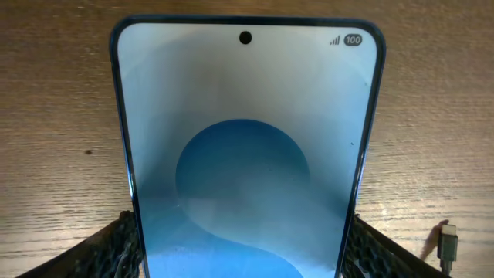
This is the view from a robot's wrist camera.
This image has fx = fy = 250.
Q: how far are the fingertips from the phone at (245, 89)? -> 0.05 m
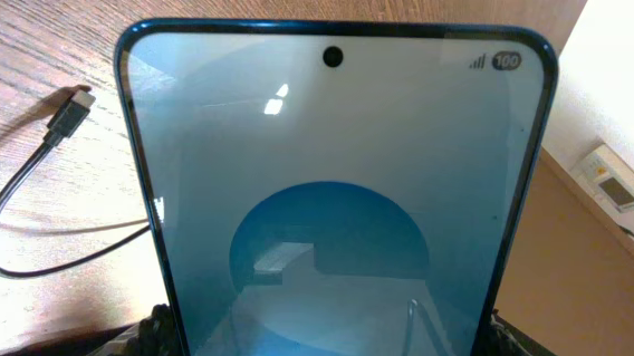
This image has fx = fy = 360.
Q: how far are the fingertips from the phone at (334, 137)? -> 0.05 m
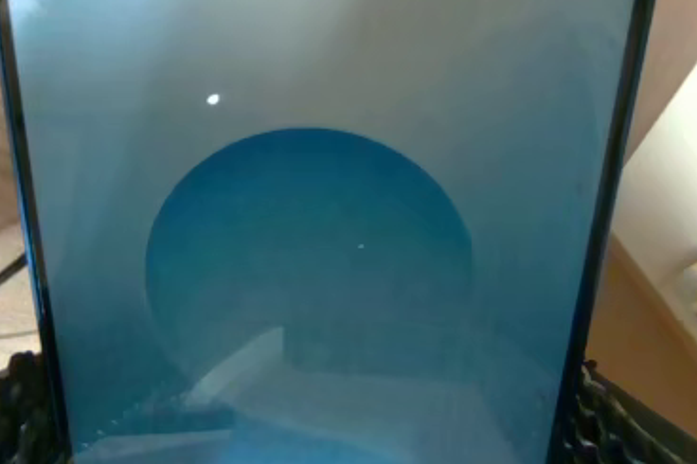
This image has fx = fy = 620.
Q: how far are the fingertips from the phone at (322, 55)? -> 0.05 m
